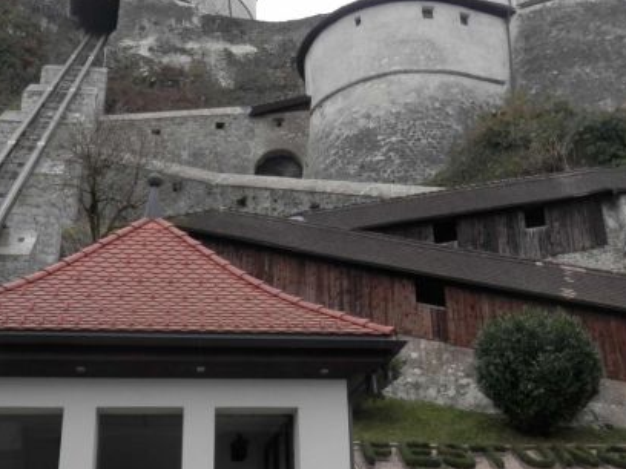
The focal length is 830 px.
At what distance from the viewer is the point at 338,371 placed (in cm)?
686

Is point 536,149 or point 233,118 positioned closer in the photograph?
point 536,149

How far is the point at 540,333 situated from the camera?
41.1 feet

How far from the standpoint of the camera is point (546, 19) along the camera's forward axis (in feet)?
101

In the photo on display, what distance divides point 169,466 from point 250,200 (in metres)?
14.7

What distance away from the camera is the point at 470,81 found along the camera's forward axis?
29.1 metres

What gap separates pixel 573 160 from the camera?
75.2ft

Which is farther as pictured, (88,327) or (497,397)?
(497,397)

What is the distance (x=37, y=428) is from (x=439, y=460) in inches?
223

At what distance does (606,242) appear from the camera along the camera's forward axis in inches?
722

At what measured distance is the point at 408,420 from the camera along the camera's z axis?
42.9 feet

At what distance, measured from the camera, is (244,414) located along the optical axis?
7.03m

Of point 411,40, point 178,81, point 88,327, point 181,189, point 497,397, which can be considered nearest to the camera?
point 88,327

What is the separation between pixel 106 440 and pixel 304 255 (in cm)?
837

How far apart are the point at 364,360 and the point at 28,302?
2803mm

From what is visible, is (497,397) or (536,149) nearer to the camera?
(497,397)

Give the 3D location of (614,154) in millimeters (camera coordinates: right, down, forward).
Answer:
(8163, -2191, 22563)

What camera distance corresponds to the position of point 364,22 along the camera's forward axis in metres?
29.2

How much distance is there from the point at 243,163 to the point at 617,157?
13.0 metres

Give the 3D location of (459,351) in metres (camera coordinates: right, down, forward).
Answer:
(2.50, 2.00, 14.29)

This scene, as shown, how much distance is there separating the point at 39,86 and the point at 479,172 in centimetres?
1394

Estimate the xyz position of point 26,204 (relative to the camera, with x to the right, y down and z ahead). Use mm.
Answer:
(-6391, -669, 18269)

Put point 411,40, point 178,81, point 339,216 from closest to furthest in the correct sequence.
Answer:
point 339,216
point 411,40
point 178,81
